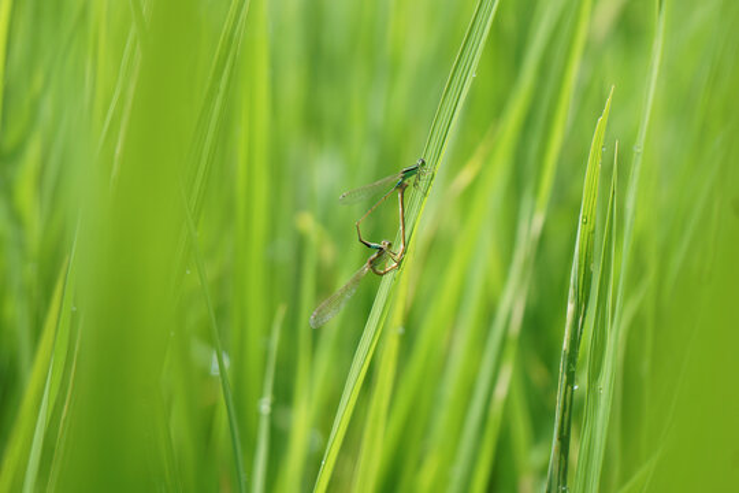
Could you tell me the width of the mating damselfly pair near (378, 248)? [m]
Best guess: 0.019m.

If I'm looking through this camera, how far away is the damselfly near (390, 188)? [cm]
21.6cm from the camera.

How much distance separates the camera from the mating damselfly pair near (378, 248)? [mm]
It's roughly 197mm from the lens.

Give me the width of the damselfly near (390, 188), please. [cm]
I'd estimate 1.5cm.

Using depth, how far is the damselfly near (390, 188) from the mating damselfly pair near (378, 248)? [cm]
Approximately 2.4cm.

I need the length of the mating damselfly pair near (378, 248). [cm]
around 4.4cm

